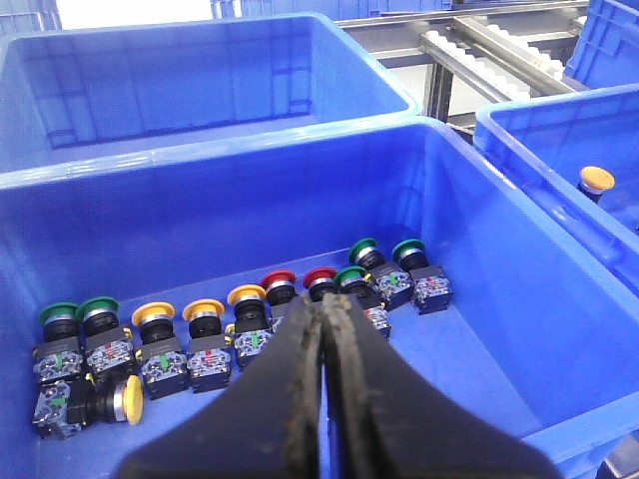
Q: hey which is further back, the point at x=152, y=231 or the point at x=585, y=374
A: the point at x=152, y=231
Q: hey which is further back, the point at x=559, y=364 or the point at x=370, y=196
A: the point at x=370, y=196
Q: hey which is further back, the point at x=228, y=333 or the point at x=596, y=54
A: the point at x=596, y=54
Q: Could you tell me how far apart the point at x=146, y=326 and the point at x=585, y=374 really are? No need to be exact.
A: around 362 mm
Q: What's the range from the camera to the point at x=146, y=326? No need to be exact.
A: around 445 mm
